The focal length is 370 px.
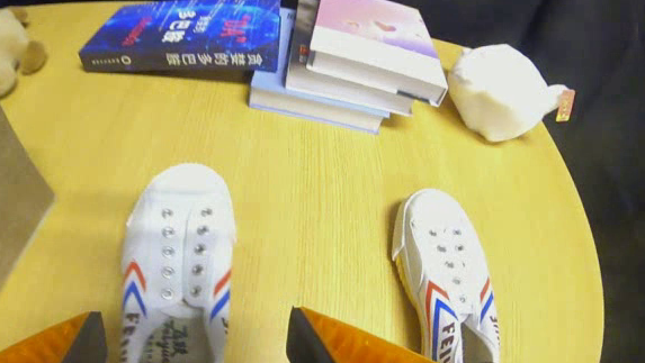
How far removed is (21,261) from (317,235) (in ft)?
0.905

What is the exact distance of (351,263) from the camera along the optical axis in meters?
0.324

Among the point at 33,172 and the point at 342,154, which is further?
the point at 342,154

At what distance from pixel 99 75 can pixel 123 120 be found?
122 mm

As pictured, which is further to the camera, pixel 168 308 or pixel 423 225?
pixel 423 225

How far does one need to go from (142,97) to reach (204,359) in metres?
0.369

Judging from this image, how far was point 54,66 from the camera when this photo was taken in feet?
1.373

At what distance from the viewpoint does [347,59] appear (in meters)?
0.385

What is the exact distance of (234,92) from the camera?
1.489 feet

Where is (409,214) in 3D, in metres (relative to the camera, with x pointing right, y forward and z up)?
(0.079, 0.324, -0.033)

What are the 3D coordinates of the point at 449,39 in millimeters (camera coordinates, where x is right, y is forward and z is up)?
(335, 802, 373)

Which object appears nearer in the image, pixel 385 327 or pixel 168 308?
pixel 168 308

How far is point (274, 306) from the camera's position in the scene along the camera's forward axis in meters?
0.280

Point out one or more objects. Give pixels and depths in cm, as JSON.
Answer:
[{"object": "toy", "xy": [2, 47], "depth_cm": 34.4}, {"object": "white plush", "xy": [501, 90], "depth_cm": 43.6}]

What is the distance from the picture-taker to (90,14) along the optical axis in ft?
1.768

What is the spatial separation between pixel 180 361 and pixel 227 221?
0.409ft

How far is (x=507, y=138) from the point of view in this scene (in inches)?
19.47

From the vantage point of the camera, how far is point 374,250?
13.35 inches
